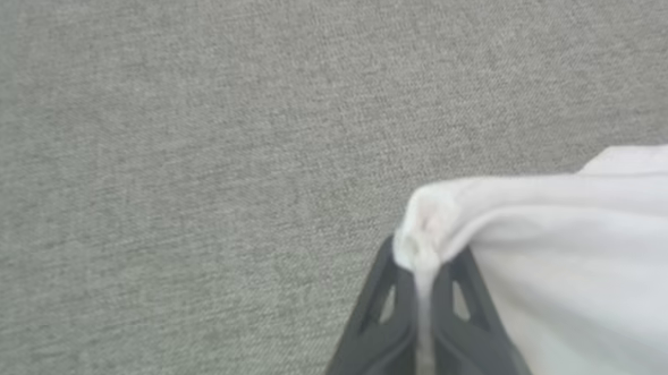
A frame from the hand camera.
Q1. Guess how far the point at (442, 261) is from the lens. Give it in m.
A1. 0.091 m

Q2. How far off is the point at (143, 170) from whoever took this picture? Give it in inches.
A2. 6.8 in

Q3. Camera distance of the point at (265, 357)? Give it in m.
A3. 0.140 m

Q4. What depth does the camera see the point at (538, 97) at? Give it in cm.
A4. 16.8 cm

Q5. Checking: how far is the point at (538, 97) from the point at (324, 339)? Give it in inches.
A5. 3.9 in

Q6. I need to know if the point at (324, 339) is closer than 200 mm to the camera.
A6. Yes

